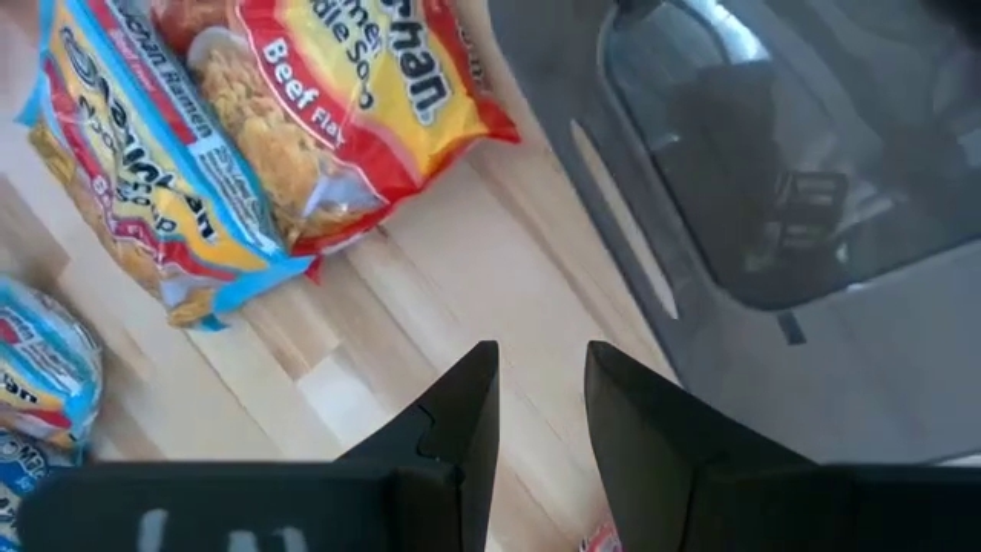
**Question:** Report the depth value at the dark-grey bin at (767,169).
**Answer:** Estimated at 6.5 inches.

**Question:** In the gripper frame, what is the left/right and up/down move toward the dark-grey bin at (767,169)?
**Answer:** That's 3.1 inches right and 1.3 inches up.

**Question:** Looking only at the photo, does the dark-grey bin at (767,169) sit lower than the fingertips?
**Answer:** No.

